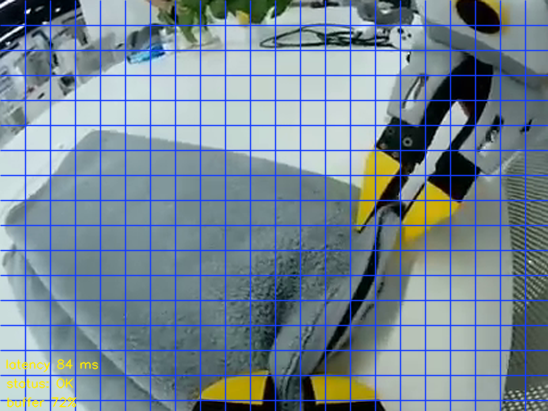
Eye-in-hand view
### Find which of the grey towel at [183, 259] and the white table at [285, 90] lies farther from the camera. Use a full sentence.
Of the grey towel at [183, 259] and the white table at [285, 90], the one with the larger depth is the white table.

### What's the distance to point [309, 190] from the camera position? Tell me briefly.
Looking through the camera, point [309, 190] is about 8 in away.

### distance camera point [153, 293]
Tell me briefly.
The camera sees point [153, 293] at a depth of 6 in.

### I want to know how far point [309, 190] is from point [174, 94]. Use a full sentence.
Point [174, 94] lies at a distance from point [309, 190] of about 13 in.

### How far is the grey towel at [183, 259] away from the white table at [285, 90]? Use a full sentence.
Between the grey towel at [183, 259] and the white table at [285, 90], the distance is 11 in.

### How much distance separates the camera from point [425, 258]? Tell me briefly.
Point [425, 258] lies at roughly 6 in from the camera.

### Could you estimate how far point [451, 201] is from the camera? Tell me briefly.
Point [451, 201] sits 5 in from the camera.

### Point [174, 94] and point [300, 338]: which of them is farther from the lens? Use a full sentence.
Of the pair point [174, 94] and point [300, 338], the one farther out is point [174, 94].

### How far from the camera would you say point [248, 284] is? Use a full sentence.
From the viewpoint of this photo, point [248, 284] is 6 in away.

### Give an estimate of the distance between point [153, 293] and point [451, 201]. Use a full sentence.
A straight line from point [153, 293] to point [451, 201] would be 7 in long.

